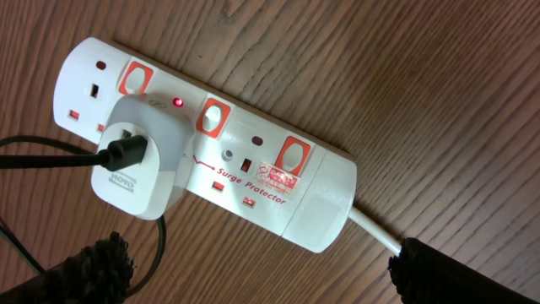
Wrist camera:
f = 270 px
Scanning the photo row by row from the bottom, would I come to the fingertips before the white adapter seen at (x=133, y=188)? Yes.
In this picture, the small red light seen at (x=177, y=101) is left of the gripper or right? Easy: left.
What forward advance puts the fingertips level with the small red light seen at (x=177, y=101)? I'd say 0.094 m.
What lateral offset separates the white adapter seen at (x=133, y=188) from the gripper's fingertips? My estimate is 0.074 m to the left.
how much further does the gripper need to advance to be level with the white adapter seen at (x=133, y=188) Around 0.055 m forward.
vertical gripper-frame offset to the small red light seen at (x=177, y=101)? The small red light seen at (x=177, y=101) is 0.028 m up.
